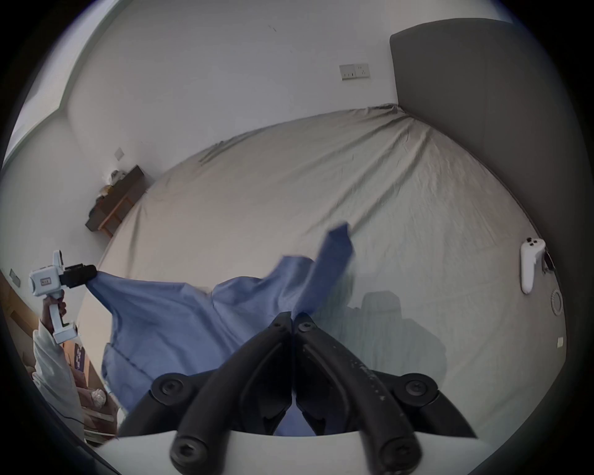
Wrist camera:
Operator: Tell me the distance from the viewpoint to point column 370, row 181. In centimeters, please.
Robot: around 37.3 cm
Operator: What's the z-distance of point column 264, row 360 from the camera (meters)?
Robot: around 0.058 m
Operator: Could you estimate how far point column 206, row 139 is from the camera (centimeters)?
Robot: around 107.4 cm
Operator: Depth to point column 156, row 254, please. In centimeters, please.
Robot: around 43.8 cm
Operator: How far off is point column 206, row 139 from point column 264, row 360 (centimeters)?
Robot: around 144.5 cm
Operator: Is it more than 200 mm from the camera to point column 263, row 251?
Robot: yes
